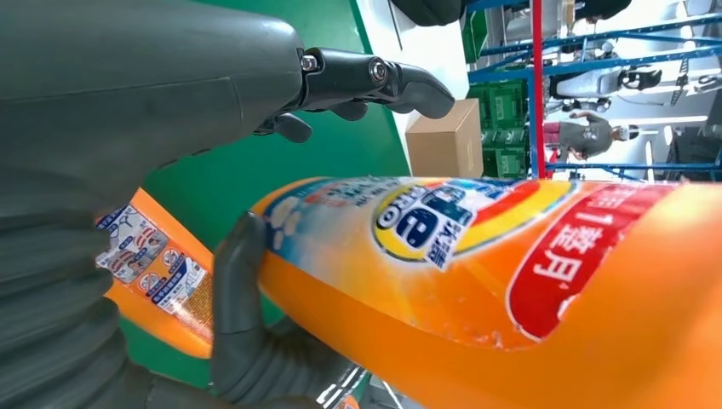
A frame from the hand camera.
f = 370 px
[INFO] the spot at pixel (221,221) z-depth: 16.1 in.
